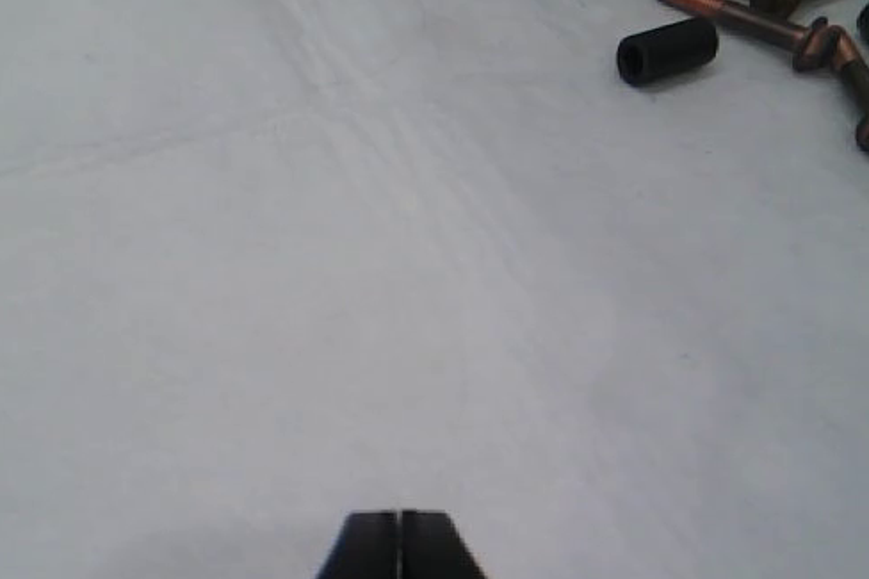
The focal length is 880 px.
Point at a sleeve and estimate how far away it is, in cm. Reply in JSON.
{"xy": [668, 52], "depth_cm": 33.0}
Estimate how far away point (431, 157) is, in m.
0.304
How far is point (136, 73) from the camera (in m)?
0.322
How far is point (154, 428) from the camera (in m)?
0.231
